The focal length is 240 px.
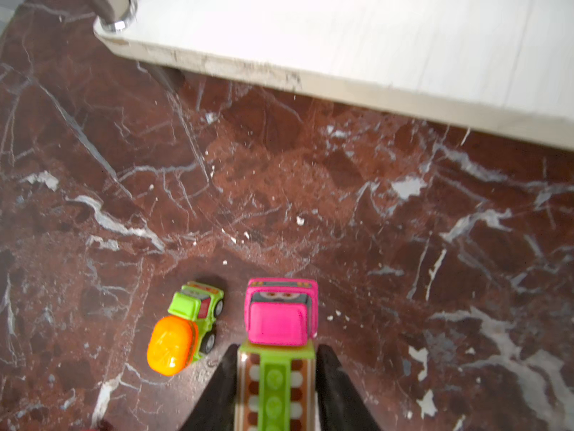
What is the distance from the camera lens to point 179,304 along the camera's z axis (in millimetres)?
153

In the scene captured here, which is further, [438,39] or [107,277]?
[107,277]

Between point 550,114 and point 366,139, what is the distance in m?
0.096

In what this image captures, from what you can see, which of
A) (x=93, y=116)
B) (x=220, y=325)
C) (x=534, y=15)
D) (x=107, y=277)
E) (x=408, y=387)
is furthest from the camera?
(x=93, y=116)

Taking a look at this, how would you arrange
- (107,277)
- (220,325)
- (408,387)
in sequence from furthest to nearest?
(107,277) → (220,325) → (408,387)

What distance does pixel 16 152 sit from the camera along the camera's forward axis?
0.848 feet

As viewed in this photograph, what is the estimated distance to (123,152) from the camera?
0.230m

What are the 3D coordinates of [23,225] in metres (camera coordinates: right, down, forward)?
(-0.266, 0.009, 0.232)

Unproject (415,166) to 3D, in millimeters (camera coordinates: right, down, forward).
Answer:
(91, -33, 178)

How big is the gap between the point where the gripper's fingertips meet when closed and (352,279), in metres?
0.089

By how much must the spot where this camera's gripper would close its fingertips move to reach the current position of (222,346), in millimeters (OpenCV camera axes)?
(-41, 37, 78)

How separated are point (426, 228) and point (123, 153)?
0.876 ft

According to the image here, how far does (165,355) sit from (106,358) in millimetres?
87

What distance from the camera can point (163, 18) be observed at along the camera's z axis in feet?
0.545

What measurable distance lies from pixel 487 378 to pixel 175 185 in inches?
9.77

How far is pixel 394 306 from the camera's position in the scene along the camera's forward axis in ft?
0.521

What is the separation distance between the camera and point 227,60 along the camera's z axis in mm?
149

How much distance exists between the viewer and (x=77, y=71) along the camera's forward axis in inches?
10.65

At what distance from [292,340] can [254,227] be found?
0.387 feet

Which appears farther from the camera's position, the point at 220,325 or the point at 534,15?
the point at 220,325

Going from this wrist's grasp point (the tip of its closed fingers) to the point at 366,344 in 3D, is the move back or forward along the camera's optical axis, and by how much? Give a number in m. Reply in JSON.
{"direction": "forward", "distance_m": 0.063}

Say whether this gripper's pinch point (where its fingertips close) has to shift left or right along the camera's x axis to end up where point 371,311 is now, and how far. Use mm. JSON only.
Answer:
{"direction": "right", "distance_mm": 60}

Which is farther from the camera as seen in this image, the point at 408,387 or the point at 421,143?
the point at 421,143

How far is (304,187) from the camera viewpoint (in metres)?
0.188

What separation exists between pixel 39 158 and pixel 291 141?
0.274 metres

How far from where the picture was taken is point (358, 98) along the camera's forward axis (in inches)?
5.38

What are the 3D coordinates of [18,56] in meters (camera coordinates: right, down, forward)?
(-0.349, -0.194, 0.300)
